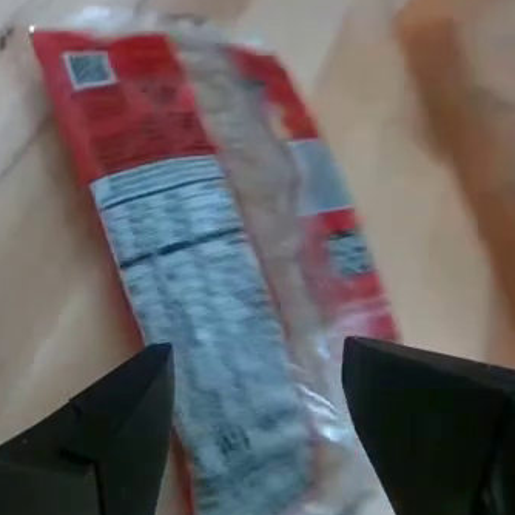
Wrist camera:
(1) Which horizontal and vertical shift centers the end effector on the bag at x=207, y=287? Give it in inches. Just the number. Positive means right and down.
Solution: -0.4, -0.2
(2) How much approach distance remains between the fingertips and the bag at x=207, y=287? Give it in inches. Just the number.
Solution: 1.4
